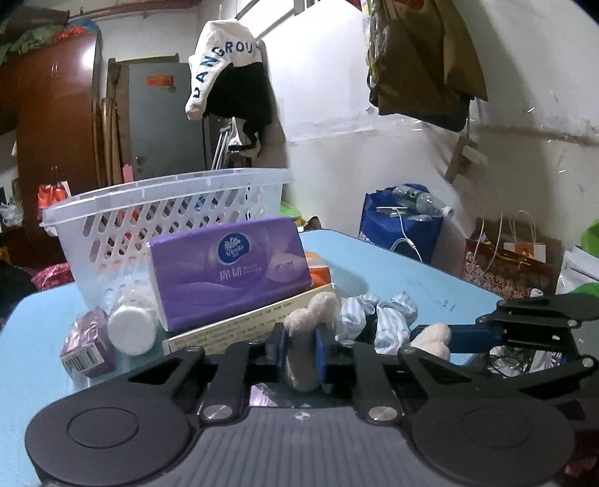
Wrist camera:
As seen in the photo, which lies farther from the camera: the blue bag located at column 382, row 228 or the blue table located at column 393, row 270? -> the blue bag
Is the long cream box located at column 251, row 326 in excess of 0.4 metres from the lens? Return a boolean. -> false
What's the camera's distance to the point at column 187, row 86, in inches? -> 86 inches
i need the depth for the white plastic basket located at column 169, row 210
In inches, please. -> 10 inches
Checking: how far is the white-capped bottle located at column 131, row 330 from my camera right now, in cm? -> 18 centimetres
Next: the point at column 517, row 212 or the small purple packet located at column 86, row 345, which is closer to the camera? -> the small purple packet located at column 86, row 345
